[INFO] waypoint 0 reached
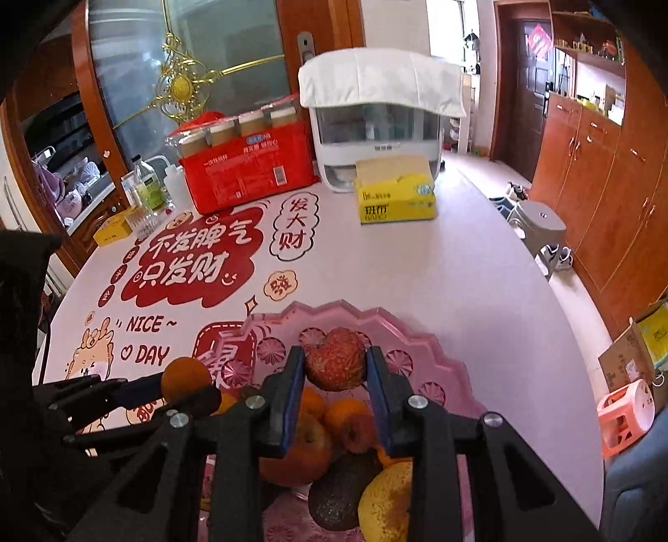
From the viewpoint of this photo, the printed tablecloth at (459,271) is thirteen inches away.
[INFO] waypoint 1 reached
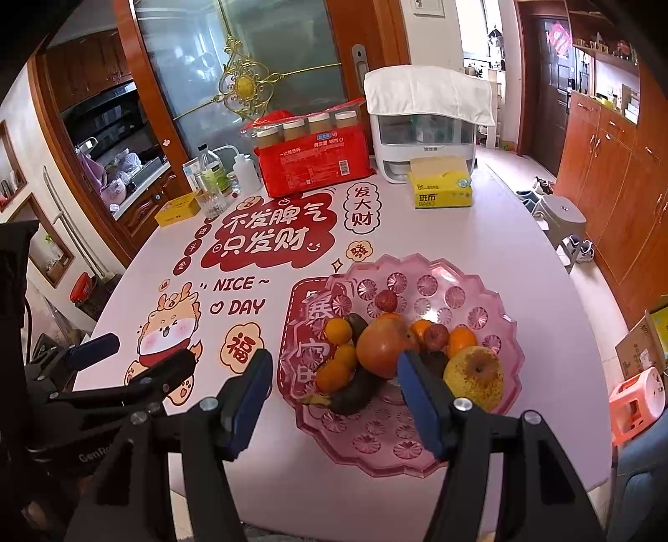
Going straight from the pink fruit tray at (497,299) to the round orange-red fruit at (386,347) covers six inches.
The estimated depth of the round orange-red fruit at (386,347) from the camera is ten inches.
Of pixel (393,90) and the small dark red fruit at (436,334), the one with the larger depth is pixel (393,90).
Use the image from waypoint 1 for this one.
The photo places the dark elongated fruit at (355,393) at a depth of ten inches.
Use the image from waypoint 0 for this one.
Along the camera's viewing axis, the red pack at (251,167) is nineteen inches out.
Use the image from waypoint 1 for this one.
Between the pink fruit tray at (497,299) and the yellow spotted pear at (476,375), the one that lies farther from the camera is the pink fruit tray.
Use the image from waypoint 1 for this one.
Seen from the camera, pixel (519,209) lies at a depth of eighteen inches.
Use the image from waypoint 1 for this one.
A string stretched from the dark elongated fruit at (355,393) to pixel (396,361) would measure two inches.
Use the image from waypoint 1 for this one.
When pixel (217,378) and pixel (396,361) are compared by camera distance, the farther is pixel (217,378).
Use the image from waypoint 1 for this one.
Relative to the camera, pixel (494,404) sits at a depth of seven inches.
